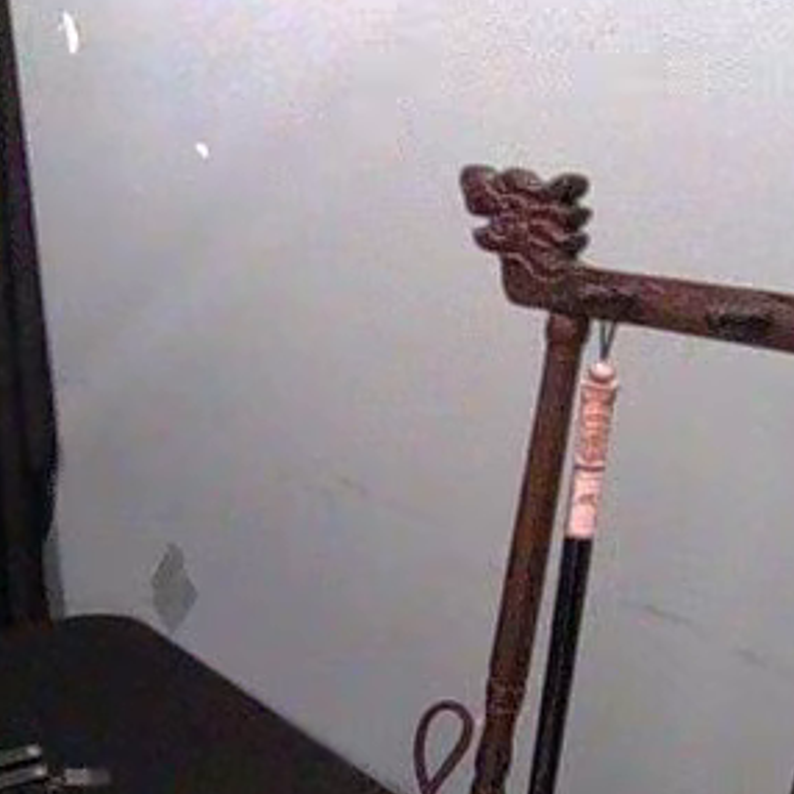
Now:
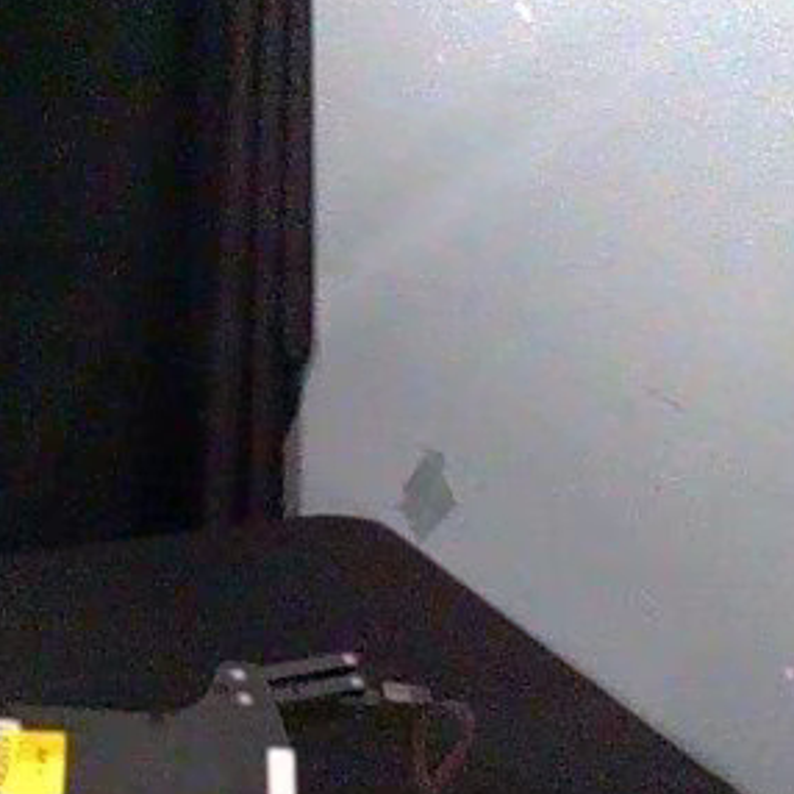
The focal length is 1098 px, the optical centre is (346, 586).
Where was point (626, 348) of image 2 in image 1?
[318, 442]
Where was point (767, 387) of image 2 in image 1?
[430, 469]
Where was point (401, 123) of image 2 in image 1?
[112, 247]
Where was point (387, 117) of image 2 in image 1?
[100, 242]
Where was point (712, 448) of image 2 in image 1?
[395, 526]
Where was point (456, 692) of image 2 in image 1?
[198, 772]
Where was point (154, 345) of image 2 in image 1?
out of view
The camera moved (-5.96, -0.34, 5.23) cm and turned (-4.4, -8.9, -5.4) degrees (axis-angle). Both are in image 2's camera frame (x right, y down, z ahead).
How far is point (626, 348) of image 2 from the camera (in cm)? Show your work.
Same point in image 1: (318, 442)
Lens distortion: small
Corrected for the turn = (318, 442) rotated by (4.4, 8.9, 5.4) degrees = (508, 360)
Shift in x = 508 − 626 = -118 px
Pixels from centre = 508 − 346 = 162 px
Depth = (focal length × move right − pixels from centre × move ahead) ÷ shift = (1098 × (-5.96) − 162 × 5.23) ÷ (-118) = (-6544.08 − 847.26) ÷ (-118) = -7391.34 ÷ (-118) = 62.6 cm
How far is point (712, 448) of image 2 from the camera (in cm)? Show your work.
Same point in image 1: (395, 526)
Lens distortion: small
Corrected for the turn = (395, 526) rotated by (4.4, 8.9, 5.4) degrees = (579, 452)
Shift in x = 579 − 712 = -133 px
Pixels from centre = 579 − 346 = 233 px
Depth = (focal length × move right − pixels from centre × move ahead) ÷ shift = (1098 × (-5.96) − 233 × 5.23) ÷ (-133) = (-6544.08 − 1218.59) ÷ (-133) = -7762.67 ÷ (-133) = 58.4 cm
